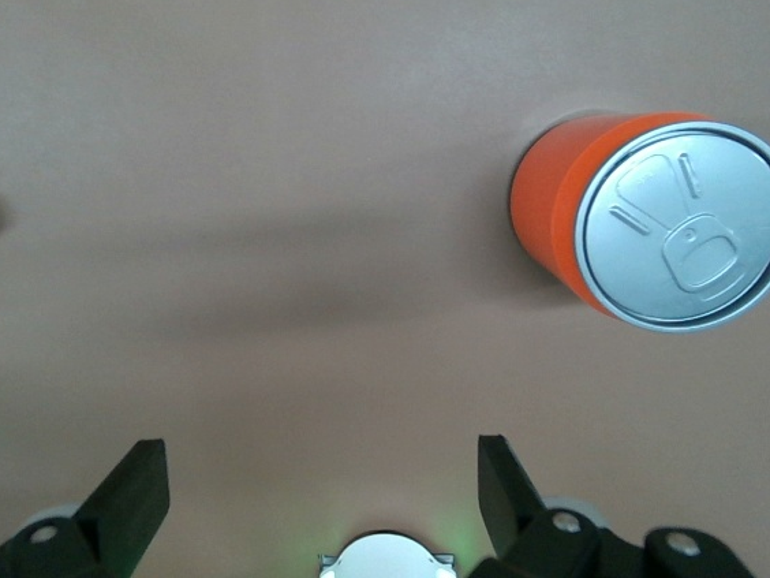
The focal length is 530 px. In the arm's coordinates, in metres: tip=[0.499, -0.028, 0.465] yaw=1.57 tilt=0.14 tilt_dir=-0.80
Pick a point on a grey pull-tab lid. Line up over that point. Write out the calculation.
Grey pull-tab lid: pixel (684, 222)
Going straight down, the gripper lands at: (385, 217)
Error right in the image ≈ 0.236 m
Error up in the image ≈ 0.027 m
Image right, in the arm's axes = (cos(yaw), sin(yaw)) = (cos(1.57), sin(1.57)) = (0.001, 1.000)
Image up, in the arm's axes = (-sin(yaw), cos(yaw)) = (-1.000, 0.001)
Move = error right * image right + error up * image up = 0.236 * (0.001, 1.000) + 0.027 * (-1.000, 0.001) = (-0.027, 0.236) m
New position = tip + move = (0.499, -0.028) + (-0.027, 0.236) = (0.472, 0.208) m
Length of the move = sqrt((-0.027)^2 + 0.236^2) = 0.238 m
Lined up before the move (within 0.02 m)? 0.238 >= 0.02, so no
